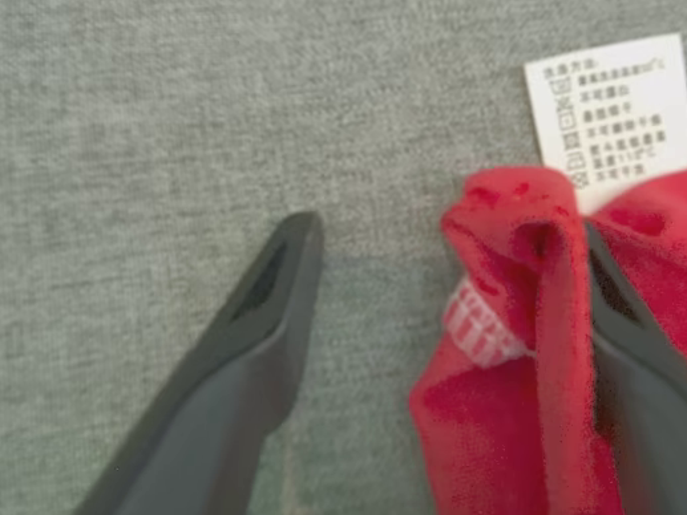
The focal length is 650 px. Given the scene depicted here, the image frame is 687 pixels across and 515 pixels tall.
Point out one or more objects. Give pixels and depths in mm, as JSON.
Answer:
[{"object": "tag", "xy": [614, 109], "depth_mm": 100}]

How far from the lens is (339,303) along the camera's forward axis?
95 mm

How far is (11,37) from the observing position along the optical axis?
0.102 m

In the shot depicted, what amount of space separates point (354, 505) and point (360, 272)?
0.104 ft

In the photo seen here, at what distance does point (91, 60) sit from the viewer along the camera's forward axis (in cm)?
10.1

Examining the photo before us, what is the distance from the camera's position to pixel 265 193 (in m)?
0.098

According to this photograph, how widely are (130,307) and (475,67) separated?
0.209 feet

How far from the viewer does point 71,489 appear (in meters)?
0.092

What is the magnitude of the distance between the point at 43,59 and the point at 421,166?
0.060m

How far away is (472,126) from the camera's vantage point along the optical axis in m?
0.100

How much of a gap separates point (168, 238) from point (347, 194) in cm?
2.7

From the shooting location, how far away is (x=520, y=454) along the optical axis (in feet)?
0.296

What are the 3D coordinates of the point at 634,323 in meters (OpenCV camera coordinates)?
(0.037, 0.008, 0.079)

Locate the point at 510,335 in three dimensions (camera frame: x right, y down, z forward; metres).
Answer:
(0.023, 0.011, 0.089)

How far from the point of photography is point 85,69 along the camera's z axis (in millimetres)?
101
